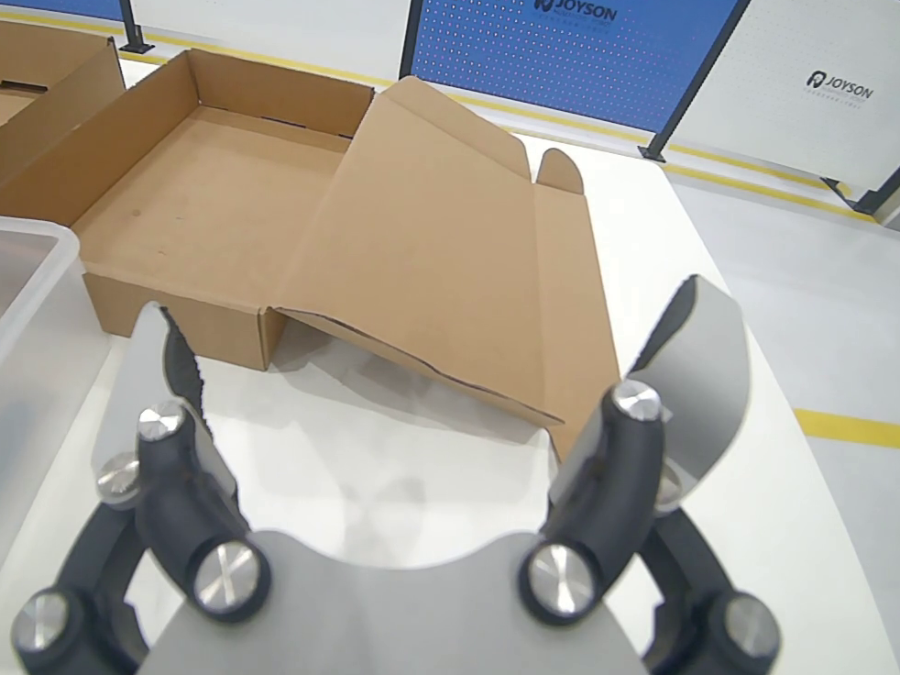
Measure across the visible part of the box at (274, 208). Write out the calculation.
Real size ~ 48.3 cm
Endpoints: (52, 147), (604, 299)
Size in the image = sqrt((604 - 52)**2 + (299 - 147)**2) = 573 px
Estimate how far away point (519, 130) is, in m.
2.330
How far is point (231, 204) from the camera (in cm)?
40.8
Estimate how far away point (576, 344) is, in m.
0.361
